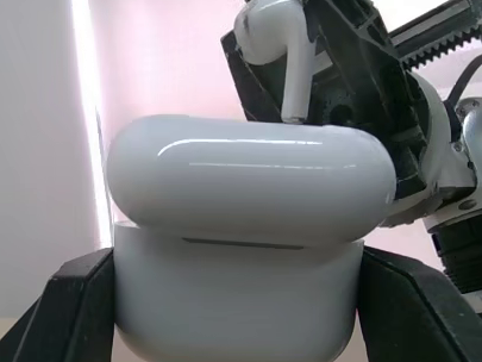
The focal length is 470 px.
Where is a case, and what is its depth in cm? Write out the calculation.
Position in the image: (244, 256)
Edges: (115, 238), (361, 255)
Size in pixels = √((361 − 115)² + (255 − 238)²) = 247 px
Real size ≈ 4.7 cm
Distance = focal length × real size ÷ size in pixels = 470 × 4.7 ÷ 247 = 8.9 cm
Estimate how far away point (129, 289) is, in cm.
9.3
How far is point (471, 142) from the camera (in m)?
0.25
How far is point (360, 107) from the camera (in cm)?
12.8
